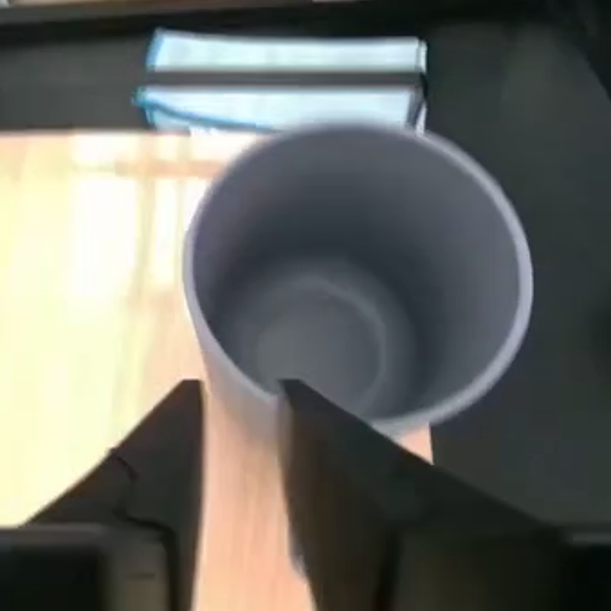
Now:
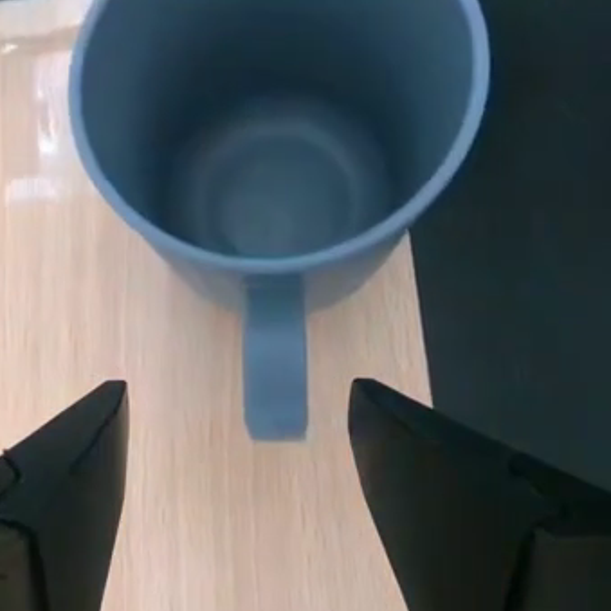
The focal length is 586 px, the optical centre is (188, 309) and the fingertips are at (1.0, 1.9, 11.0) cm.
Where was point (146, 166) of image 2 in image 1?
[216, 296]
